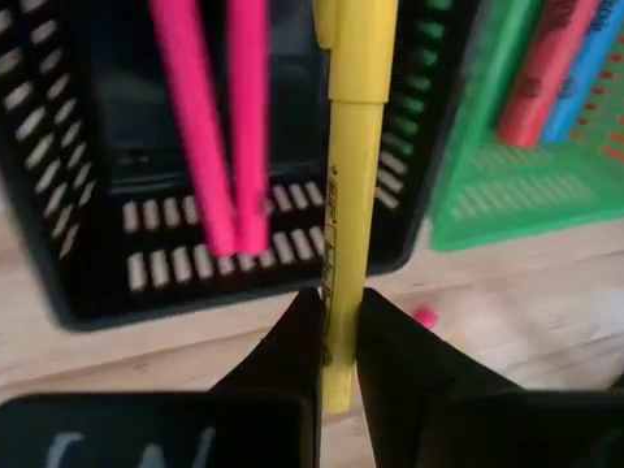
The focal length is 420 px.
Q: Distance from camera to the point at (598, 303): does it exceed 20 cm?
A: yes
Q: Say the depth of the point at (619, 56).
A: 17.4 cm
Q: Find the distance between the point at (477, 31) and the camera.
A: 10.6 cm
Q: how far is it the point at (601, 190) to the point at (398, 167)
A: 11.1 cm
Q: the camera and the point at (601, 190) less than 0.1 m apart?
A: no
